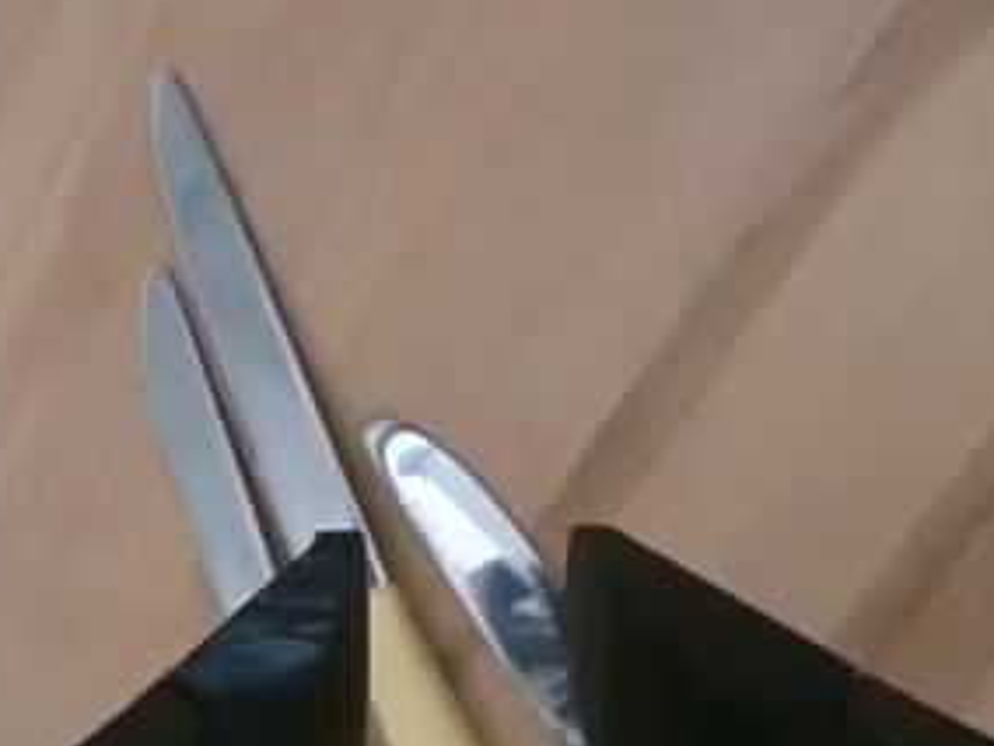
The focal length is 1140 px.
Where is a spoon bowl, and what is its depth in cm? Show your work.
Location: (467, 562)
Edge pixels: (466, 608), (541, 557)
Apparent span = sqrt((541 - 466)^2 + (608 - 557)^2) = 91 px
Physical span ≈ 1.6 cm
Distance = focal length * physical span / apparent span = 1140 * 1.6 / 91 = 20.0 cm
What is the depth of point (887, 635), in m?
0.173
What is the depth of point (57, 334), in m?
0.234
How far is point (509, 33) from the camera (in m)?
0.197
